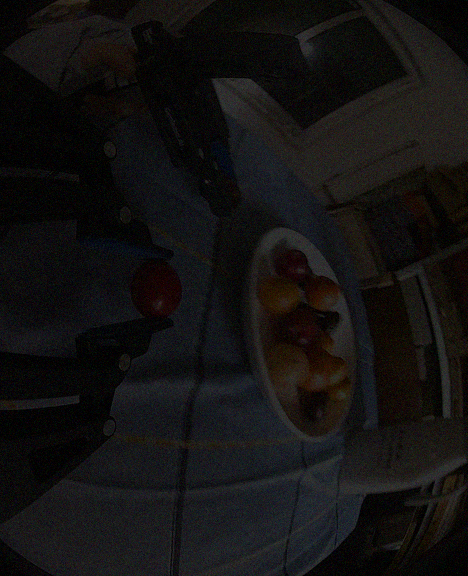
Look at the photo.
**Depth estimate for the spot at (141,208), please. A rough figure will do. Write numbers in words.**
seventeen centimetres

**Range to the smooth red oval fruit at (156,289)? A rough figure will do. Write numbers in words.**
ten centimetres

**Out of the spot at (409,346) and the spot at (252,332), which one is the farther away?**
the spot at (409,346)

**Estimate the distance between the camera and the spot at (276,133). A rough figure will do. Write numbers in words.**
one hundred five centimetres

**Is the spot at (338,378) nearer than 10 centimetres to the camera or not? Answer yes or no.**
no

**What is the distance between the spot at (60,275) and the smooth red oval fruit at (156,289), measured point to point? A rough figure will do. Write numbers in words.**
seven centimetres

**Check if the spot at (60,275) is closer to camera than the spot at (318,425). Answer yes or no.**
yes

